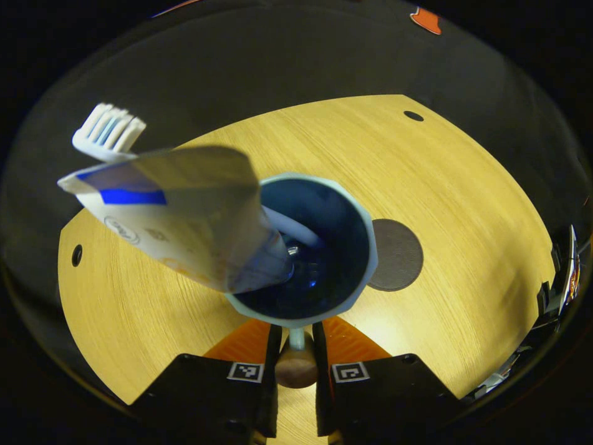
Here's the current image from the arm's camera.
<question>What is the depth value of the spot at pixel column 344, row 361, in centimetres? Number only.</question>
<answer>6.4</answer>
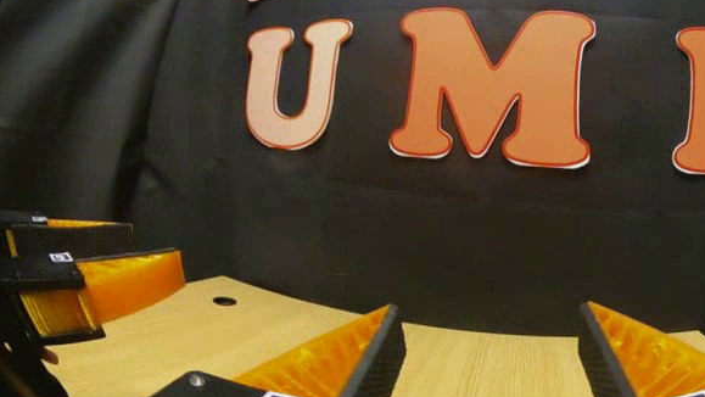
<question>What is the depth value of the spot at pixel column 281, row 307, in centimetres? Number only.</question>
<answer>75.5</answer>
